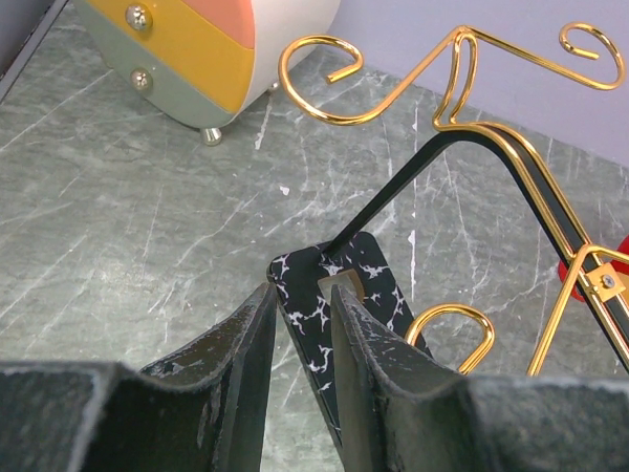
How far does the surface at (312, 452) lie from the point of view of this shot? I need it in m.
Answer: Its depth is about 0.392m.
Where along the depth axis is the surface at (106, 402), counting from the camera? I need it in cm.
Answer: It's 3.4cm away.
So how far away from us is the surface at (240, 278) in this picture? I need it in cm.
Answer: The depth is 44.1cm.
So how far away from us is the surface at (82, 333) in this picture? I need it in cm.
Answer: Close to 37.0cm.
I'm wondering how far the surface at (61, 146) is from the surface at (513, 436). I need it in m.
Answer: My estimate is 0.509m.
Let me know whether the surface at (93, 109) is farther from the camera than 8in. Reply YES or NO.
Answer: YES.
